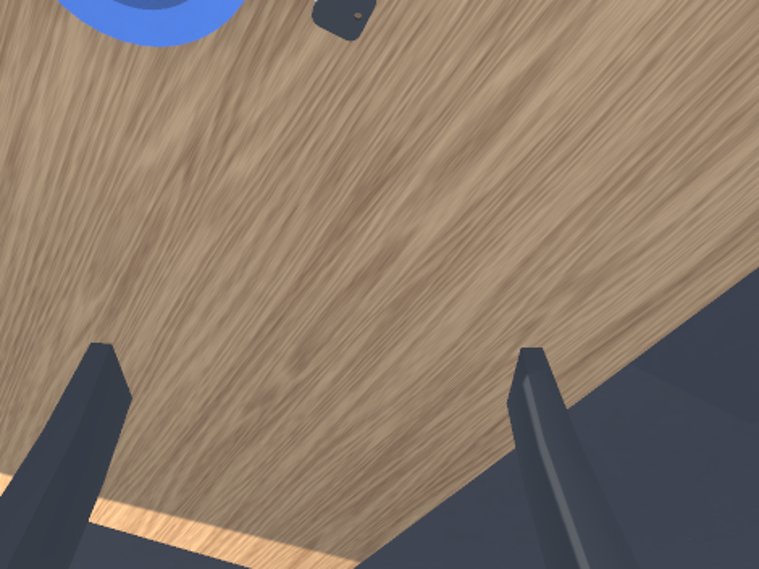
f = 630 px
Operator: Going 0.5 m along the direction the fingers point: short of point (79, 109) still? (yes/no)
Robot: No
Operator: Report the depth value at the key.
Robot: 0.319 m
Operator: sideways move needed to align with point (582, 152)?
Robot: 0.141 m right
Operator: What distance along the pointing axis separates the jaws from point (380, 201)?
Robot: 0.232 m
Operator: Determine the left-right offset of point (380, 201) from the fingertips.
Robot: 0.023 m right
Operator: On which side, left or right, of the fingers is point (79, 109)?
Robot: Left
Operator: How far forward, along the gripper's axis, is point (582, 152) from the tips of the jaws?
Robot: 0.234 m
